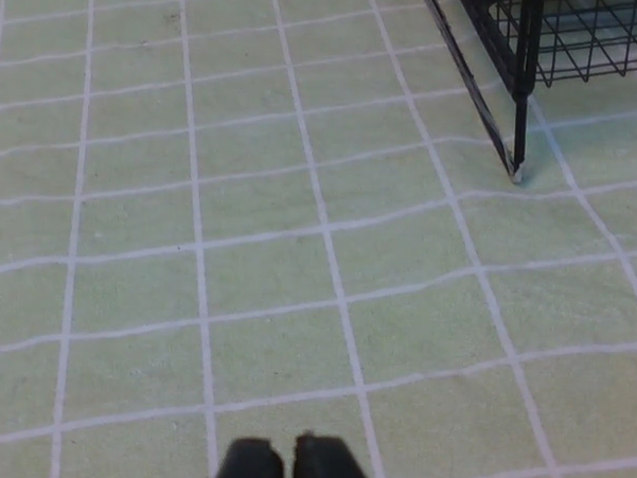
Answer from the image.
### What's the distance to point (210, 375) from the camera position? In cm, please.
Estimated at 30.4 centimetres.

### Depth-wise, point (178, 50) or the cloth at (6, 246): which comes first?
It's the cloth at (6, 246).

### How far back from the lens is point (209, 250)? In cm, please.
Its depth is about 35.0 centimetres.

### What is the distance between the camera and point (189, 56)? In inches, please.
Estimated at 18.0 inches.

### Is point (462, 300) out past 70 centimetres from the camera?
No.

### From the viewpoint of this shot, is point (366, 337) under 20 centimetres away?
No.

